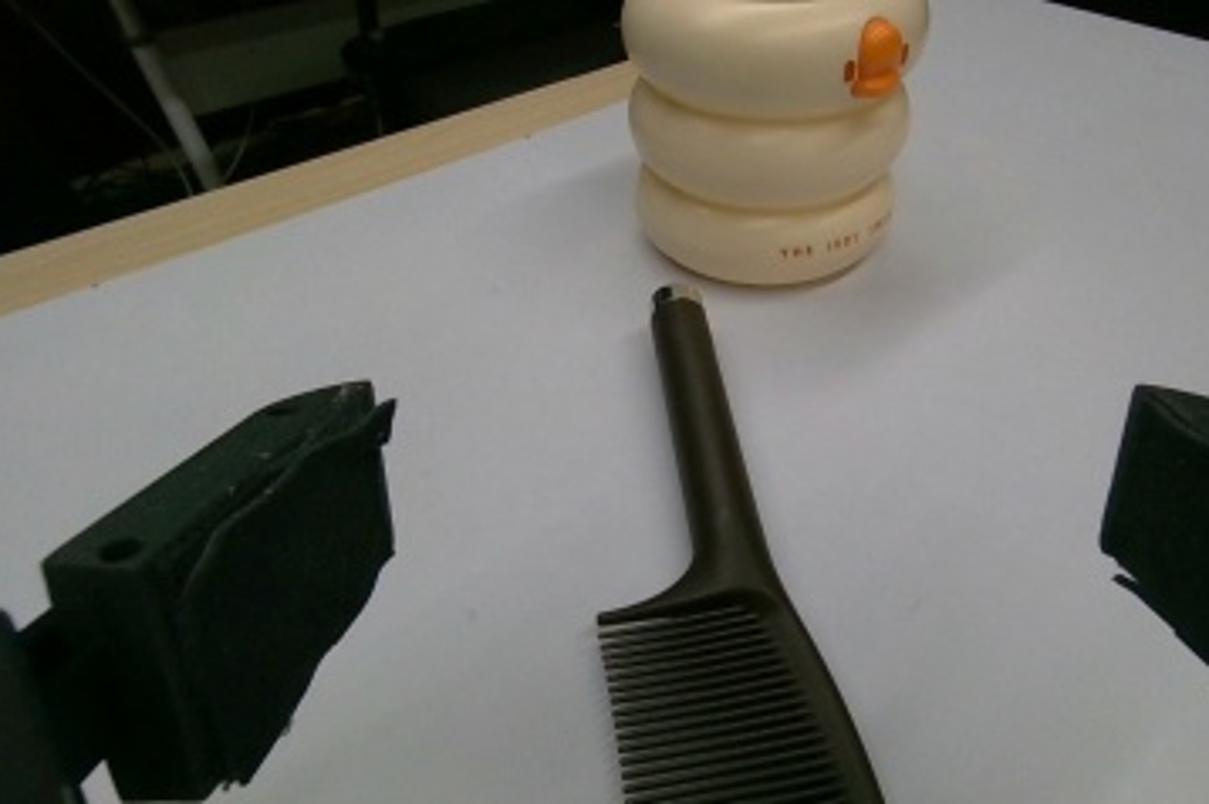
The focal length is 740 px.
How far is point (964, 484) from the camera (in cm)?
21.1
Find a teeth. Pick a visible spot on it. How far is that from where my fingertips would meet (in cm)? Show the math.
Where the fingertips would meet: pixel (761, 418), depth ≈ 11.2 cm
Teeth: pixel (724, 748), depth ≈ 15.5 cm
Ahead = object depth − fingertip depth = 15.5 − 11.2 = 4.3 cm
Right of the fingertips ≈ -0.4 cm
Down from the fingertips ≈ 7.0 cm
Total distance = √(ahead² + right² + down²) = √(4.3² + (-0.4)² + 7.0²) = 8.2 cm
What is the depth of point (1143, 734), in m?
0.160
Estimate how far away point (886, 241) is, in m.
0.303
